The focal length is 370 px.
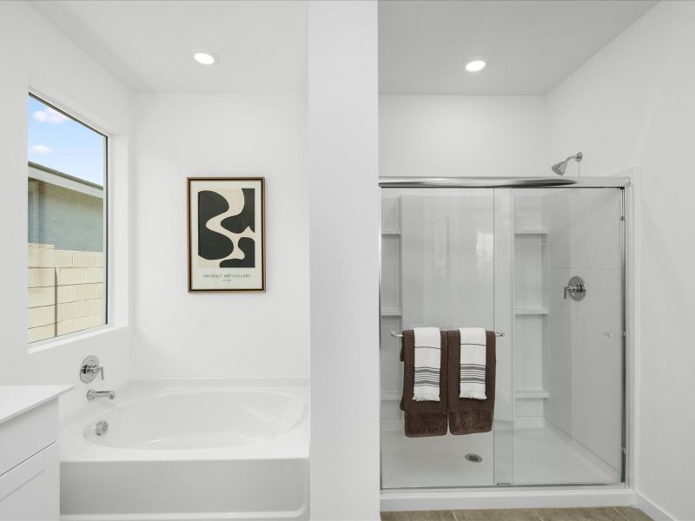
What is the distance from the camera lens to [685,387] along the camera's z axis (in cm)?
170

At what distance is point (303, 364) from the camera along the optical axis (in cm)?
266

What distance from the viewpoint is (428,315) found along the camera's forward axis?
1.93 metres

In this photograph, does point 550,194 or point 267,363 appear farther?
point 267,363

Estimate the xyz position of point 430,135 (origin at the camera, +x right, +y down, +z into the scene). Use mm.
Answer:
(629, -945, 2811)

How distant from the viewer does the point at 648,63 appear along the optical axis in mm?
1871

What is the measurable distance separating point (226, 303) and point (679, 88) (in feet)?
9.15

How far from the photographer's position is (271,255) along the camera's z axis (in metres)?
2.65

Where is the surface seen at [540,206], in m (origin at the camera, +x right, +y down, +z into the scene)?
(1.03, -0.29, 1.97)

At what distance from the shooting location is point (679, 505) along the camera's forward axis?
170 centimetres

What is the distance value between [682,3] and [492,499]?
254 cm

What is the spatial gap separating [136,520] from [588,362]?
240 cm

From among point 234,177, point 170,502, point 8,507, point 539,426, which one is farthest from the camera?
point 234,177

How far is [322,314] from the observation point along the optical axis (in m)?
1.63

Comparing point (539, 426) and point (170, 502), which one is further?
point (539, 426)

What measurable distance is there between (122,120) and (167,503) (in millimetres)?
2304

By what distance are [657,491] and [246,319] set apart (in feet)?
8.19

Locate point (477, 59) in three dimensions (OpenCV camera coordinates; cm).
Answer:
(81, -125, 231)

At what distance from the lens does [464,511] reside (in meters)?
1.91

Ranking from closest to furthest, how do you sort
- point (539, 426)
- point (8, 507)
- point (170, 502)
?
point (8, 507), point (170, 502), point (539, 426)

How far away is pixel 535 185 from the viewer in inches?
76.5

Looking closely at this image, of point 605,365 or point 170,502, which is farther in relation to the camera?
point 605,365

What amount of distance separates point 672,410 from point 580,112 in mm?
1790
